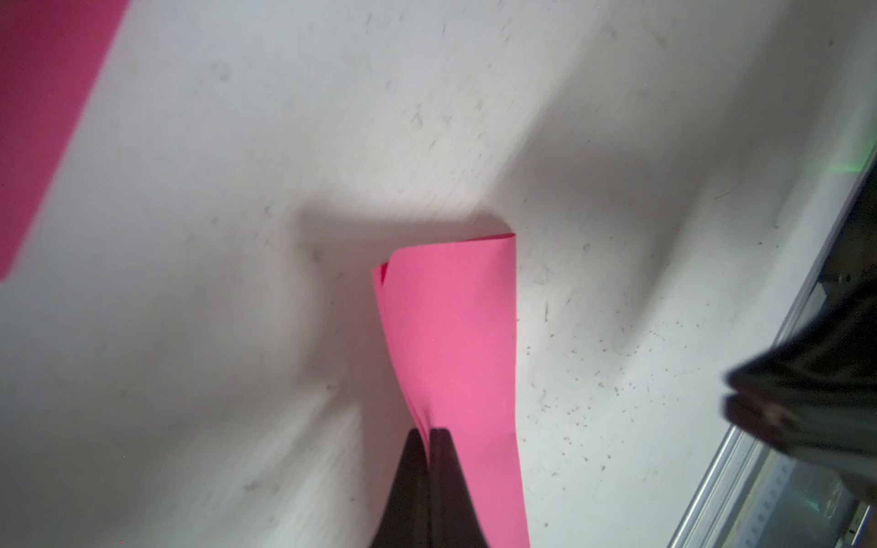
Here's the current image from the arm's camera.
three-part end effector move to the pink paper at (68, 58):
0.077 m to the left, 0.096 m up, 0.014 m forward
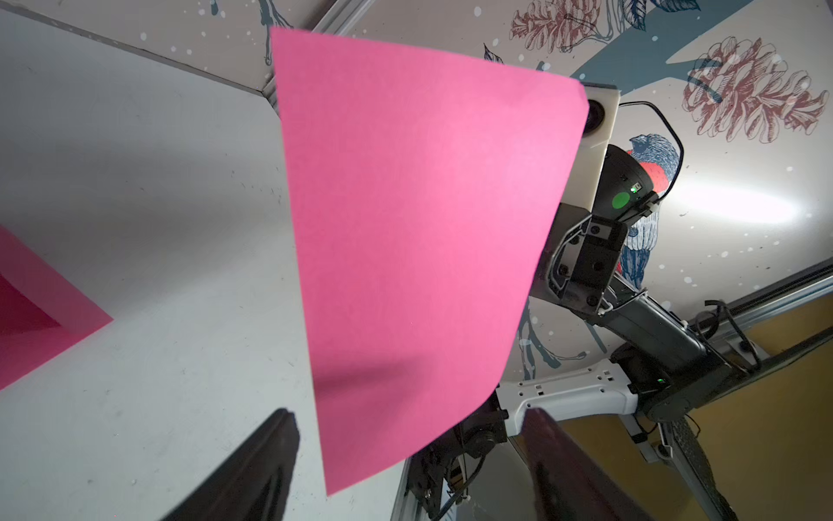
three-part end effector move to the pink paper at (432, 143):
0.005 m to the right, 0.078 m up, 0.016 m forward
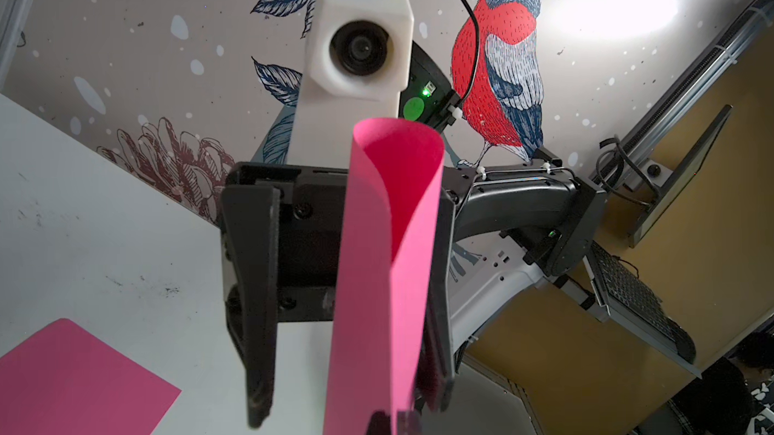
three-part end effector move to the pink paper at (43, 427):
0.309 m to the left, 0.207 m down, 0.145 m forward
